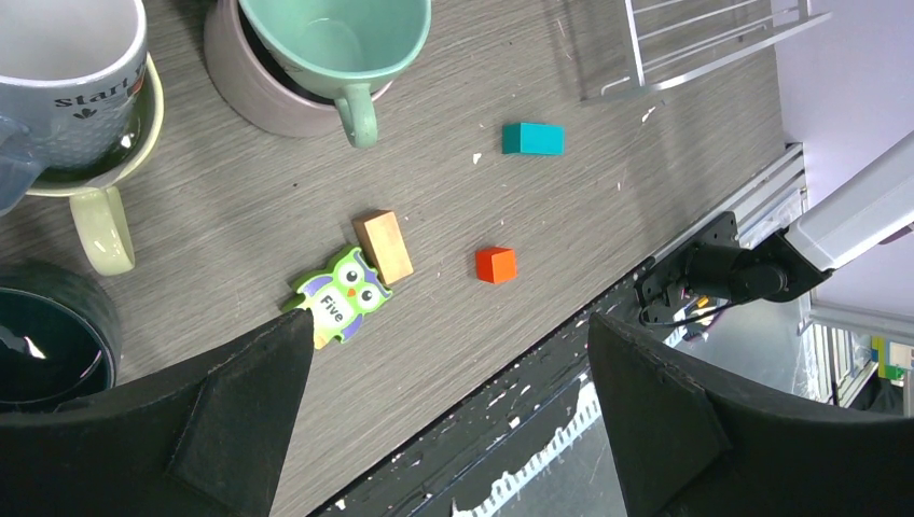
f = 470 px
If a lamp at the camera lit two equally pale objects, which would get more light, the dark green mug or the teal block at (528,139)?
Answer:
the dark green mug
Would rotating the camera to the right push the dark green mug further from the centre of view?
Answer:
yes
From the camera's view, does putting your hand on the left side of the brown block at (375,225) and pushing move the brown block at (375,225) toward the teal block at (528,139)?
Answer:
yes
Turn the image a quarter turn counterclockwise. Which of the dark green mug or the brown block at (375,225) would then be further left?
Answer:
the brown block
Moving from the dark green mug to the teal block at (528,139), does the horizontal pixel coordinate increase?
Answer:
yes
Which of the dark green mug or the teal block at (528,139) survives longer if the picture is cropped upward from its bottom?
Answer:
the teal block
